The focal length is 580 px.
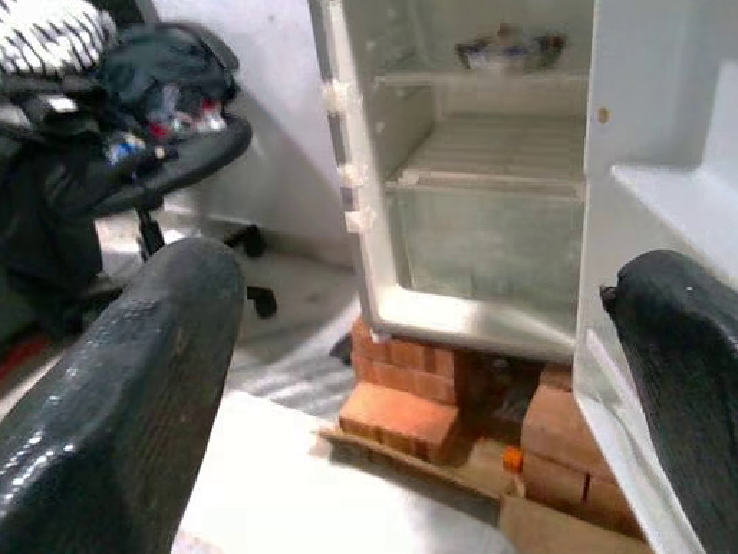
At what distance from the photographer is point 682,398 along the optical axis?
0.08 m

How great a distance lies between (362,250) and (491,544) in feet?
1.64

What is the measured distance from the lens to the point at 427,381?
1.04m

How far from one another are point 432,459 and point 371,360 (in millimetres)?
208

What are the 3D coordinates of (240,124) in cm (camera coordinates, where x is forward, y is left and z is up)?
(126.0, 28.5, 33.8)

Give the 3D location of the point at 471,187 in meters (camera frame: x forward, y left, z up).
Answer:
(0.871, -0.157, 0.138)

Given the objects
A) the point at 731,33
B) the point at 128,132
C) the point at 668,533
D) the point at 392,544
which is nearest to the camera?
the point at 731,33

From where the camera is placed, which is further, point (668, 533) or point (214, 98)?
point (214, 98)

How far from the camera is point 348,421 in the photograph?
1.06 m

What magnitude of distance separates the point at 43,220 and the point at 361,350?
632mm

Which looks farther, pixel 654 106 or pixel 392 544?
pixel 392 544

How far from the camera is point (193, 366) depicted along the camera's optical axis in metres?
0.08

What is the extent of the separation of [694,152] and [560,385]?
47.0 cm

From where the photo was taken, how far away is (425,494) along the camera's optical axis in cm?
98.2

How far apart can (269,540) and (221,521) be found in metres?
0.10

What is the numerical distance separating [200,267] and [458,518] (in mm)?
953

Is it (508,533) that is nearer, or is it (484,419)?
(508,533)

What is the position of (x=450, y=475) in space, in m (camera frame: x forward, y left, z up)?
(0.945, -0.131, -0.322)

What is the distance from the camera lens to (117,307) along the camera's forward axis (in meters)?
0.07

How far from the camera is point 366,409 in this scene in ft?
3.51

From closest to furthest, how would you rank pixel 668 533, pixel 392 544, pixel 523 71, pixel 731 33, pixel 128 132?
pixel 731 33 → pixel 668 533 → pixel 523 71 → pixel 392 544 → pixel 128 132

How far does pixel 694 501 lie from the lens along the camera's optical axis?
0.261 feet

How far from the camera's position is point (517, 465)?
0.97 m
